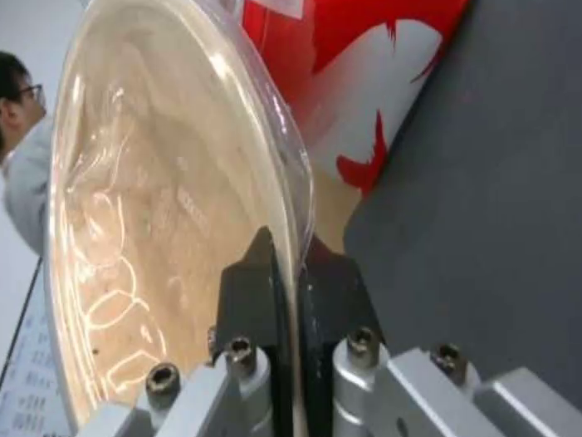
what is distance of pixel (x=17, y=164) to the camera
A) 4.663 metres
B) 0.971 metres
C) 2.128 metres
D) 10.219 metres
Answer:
B)
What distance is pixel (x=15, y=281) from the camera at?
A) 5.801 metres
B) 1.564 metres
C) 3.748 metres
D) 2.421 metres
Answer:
D)
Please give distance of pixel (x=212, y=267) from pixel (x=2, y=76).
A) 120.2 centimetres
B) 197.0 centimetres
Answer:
A)
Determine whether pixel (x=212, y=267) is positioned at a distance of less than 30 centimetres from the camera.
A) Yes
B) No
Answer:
A)
